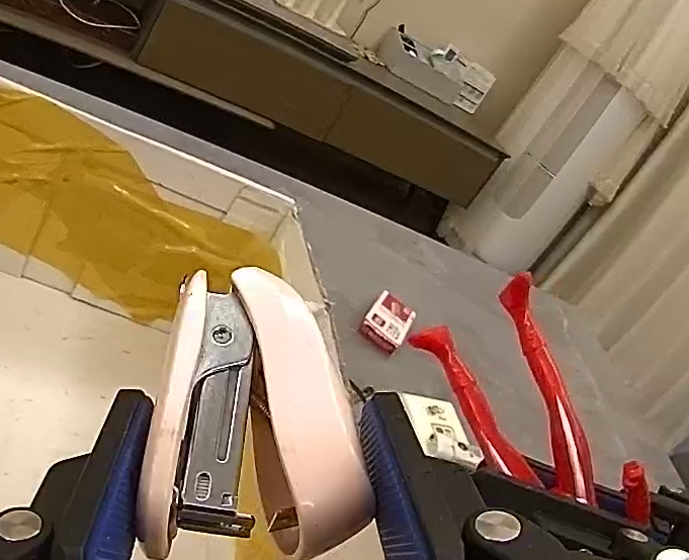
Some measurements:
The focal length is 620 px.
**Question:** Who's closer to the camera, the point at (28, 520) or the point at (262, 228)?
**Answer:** the point at (28, 520)

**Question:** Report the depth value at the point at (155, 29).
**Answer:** 132 cm

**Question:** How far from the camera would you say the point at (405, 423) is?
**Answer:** 11 cm

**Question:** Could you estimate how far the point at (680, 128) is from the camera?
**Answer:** 180 cm

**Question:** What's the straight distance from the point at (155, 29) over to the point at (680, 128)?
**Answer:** 163 cm

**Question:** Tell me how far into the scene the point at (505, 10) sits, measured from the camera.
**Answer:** 190 cm

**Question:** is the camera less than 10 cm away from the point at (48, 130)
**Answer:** no

